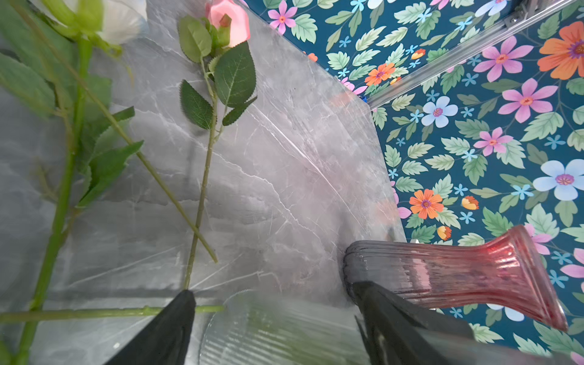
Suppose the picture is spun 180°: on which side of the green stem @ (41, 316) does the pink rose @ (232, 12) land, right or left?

left

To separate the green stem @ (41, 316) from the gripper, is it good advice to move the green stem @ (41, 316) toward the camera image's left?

yes

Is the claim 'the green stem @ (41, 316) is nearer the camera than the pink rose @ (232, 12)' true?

yes

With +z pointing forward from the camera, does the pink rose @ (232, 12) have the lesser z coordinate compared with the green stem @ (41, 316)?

no

